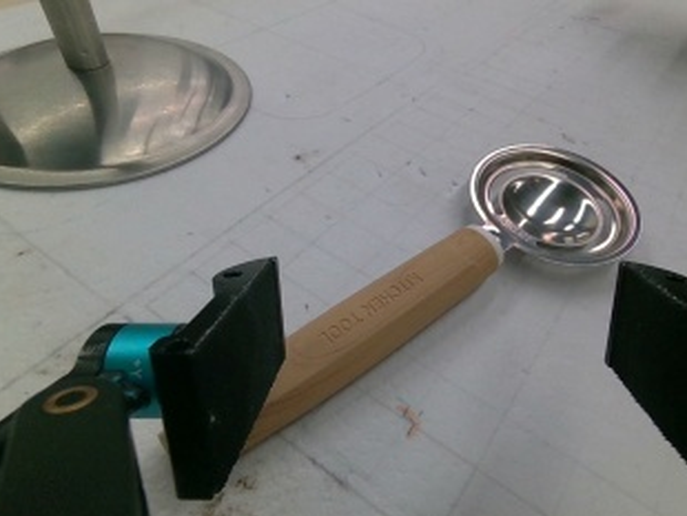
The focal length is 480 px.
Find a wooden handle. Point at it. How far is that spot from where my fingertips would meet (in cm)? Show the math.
Where the fingertips would meet: at (442, 293), depth ≈ 11.2 cm
Wooden handle: at (344, 342), depth ≈ 14.3 cm
Forward = object depth − fingertip depth = 14.3 − 11.2 = 3.1 cm
Right of the fingertips ≈ -2.6 cm
Down from the fingertips ≈ 1.6 cm
Distance = √(forward² + right² + down²) = √(3.1² + (-2.6)² + 1.6²) = 4.4 cm
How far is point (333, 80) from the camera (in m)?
0.29
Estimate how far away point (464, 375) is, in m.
0.16
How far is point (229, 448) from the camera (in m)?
0.08
